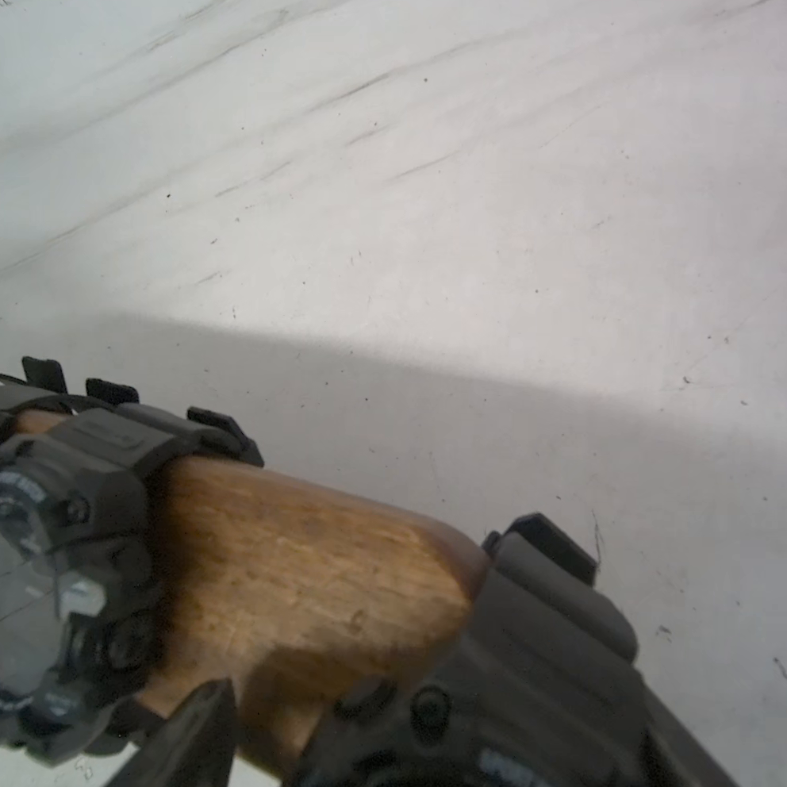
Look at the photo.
How far back from the lens is the watch at (47, 607)?

Around 94mm

How far must the arm move sideways so the gripper is aligned with the watch at (47, 607)?

Left by 65mm

Would you say the end effector should go up or down, in its camera view, to point directly at the watch at (47, 607)?

Up

